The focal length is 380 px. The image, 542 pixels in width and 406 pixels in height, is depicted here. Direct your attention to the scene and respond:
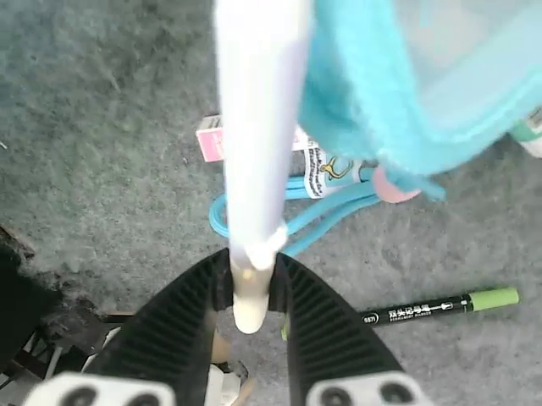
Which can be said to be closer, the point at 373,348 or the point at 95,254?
the point at 373,348

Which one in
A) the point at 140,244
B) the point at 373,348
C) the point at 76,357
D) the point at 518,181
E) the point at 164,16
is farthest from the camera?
the point at 76,357

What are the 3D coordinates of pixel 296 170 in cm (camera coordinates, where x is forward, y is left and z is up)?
(18.9, -0.9, 1.6)

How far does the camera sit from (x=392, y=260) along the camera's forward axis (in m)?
0.22

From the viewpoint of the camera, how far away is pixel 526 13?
147 mm

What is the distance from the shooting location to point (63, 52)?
0.17 meters

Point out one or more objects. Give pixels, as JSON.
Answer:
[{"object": "pen", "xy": [254, 127]}]

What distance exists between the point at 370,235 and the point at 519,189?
7.5cm

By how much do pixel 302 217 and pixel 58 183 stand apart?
129 millimetres

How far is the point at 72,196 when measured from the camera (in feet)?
0.67

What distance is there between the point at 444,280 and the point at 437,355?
0.07m

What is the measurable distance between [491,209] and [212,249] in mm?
151

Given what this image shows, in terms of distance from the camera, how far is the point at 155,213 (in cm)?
20.8

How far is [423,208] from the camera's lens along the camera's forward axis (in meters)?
0.20

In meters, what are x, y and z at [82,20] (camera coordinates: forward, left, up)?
(0.158, 0.081, 0.075)

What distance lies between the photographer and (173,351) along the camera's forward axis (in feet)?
0.28

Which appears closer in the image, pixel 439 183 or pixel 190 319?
pixel 190 319

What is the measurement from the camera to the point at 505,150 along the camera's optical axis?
0.585 ft
